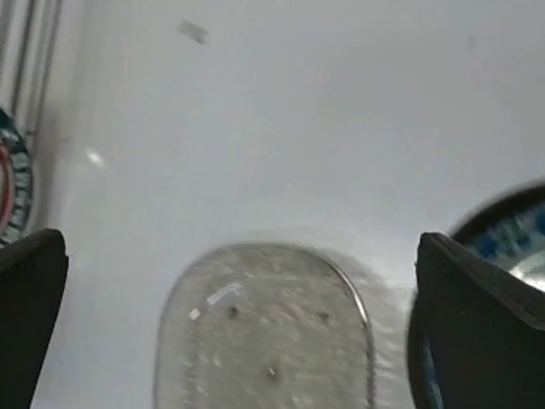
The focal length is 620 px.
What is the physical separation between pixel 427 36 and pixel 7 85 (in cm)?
40.9

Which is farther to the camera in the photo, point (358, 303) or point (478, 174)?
point (358, 303)

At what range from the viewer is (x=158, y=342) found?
0.402 metres

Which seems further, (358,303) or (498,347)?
(358,303)

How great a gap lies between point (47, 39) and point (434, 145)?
38.0cm

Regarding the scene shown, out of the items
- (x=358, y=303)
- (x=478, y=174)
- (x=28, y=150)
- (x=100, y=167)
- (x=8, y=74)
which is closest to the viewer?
(x=478, y=174)

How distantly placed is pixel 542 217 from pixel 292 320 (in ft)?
0.469

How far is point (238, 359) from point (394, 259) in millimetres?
112

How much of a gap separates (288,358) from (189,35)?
0.774 feet

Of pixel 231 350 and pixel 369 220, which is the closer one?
pixel 369 220

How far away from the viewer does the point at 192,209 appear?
1.329 feet

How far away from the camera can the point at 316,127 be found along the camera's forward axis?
359mm

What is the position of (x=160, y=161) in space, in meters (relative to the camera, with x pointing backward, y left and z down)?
(-0.430, 0.079, -0.031)

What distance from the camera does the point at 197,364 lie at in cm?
37.9

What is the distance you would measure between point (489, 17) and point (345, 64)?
0.083 m

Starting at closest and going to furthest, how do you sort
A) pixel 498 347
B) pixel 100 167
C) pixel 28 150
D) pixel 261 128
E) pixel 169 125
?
pixel 498 347
pixel 261 128
pixel 169 125
pixel 100 167
pixel 28 150

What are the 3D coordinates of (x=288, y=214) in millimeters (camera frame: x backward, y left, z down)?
(-360, -9, 6)

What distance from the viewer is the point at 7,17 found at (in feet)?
1.921

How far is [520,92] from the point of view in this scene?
29.5 cm

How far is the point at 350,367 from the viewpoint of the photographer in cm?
32.0

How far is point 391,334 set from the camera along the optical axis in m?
0.310

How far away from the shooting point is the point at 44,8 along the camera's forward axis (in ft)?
1.805

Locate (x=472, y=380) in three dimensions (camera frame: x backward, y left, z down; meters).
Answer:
(-0.112, -0.036, 0.031)
